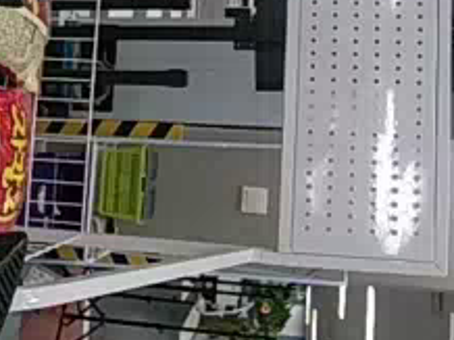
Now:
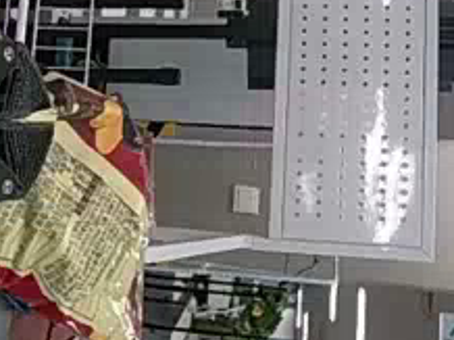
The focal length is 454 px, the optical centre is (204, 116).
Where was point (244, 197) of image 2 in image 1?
[252, 197]
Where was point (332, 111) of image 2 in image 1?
[342, 122]
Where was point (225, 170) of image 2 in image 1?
[233, 170]
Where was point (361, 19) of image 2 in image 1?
[371, 28]
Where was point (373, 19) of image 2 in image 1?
[384, 28]
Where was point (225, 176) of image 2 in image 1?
[233, 177]
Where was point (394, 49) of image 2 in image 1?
[406, 57]
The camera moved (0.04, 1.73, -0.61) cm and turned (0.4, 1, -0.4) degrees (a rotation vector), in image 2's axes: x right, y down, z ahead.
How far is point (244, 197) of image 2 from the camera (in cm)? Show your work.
Same point in image 1: (252, 197)
Lens distortion: small
With the camera's turn undone = (252, 197) rotated by (-0.4, -1, 0.4) degrees = (243, 200)
Shift in y = 200 - 197 = 3 px, too small to triangulate
Depth ≈ 220.6 cm
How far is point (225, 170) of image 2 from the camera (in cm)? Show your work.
Same point in image 1: (233, 170)
Lens distortion: small
With the camera's turn undone = (233, 170) rotated by (-0.4, -1, 0.4) degrees = (225, 173)
Shift in y = 173 - 170 = 3 px, too small to triangulate
Depth ≈ 224.4 cm
